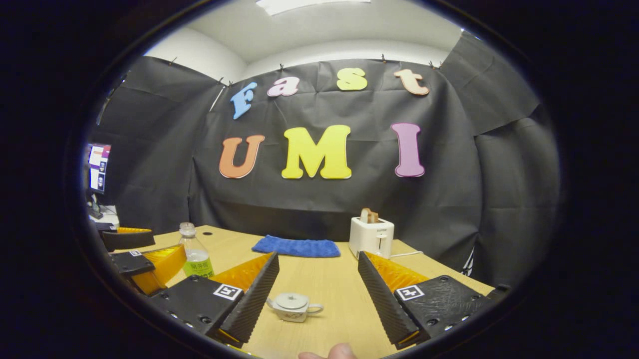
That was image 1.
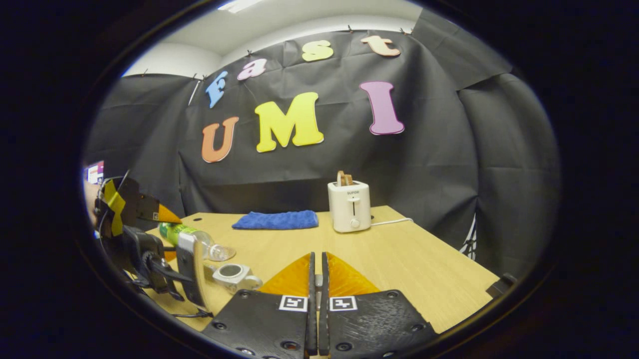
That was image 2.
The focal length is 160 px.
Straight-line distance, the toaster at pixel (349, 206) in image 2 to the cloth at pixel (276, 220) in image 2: 32 cm.
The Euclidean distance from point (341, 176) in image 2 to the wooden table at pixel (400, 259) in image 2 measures 38 cm.
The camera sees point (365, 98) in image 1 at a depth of 80 cm.
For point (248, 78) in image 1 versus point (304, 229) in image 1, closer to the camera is point (304, 229) in image 1.
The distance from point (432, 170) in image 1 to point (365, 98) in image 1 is 60 cm.
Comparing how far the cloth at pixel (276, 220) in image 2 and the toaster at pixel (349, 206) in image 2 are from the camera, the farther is the cloth.
